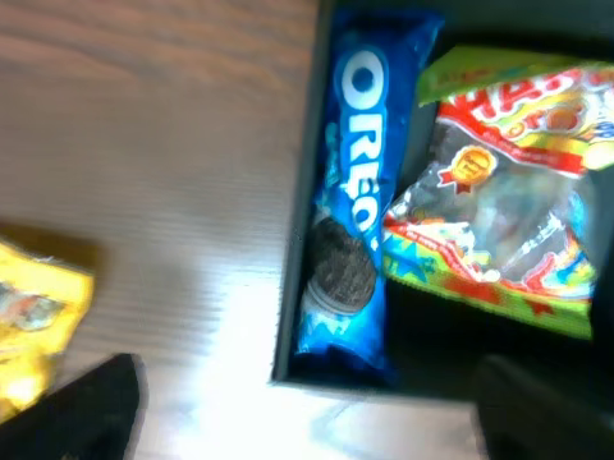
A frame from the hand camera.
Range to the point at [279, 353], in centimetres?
18.6
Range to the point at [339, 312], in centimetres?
19.5
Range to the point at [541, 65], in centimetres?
19.1
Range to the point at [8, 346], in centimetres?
23.0
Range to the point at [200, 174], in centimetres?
24.5
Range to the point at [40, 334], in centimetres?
23.5
